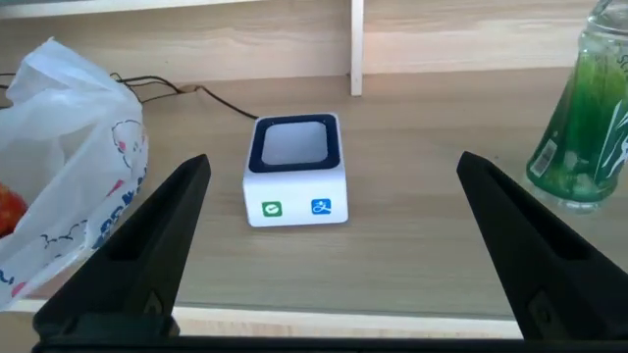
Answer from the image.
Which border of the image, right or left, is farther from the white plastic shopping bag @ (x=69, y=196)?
right
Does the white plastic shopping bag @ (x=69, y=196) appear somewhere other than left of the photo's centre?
no
